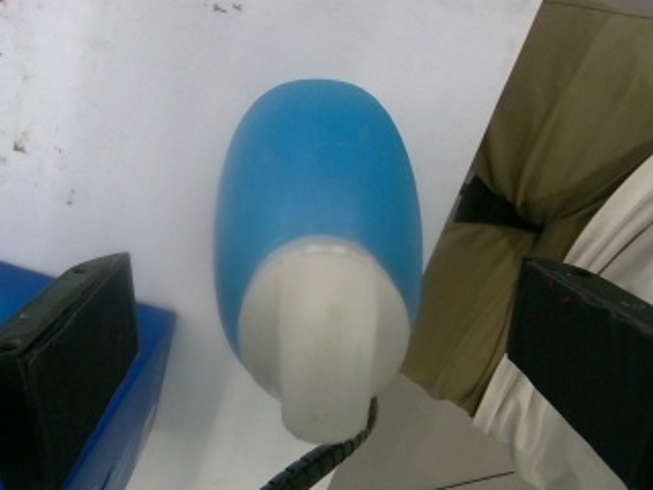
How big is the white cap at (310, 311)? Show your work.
Real span ~ 3.4 cm
Opposite edges: (271, 253), (369, 399)
Span in pixels = sqrt((369 - 271)**2 + (399 - 253)**2) = 176 px
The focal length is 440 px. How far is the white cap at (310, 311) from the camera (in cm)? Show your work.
Distance = focal length * real span / span in pixels = 440 * 3.4 / 176 = 8.5 cm
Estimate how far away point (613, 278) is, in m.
0.331
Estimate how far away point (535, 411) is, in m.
0.369
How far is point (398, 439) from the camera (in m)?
1.081
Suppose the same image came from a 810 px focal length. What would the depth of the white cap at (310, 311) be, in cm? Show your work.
Distance = focal length * real span / span in pixels = 810 * 3.4 / 176 = 15.6 cm
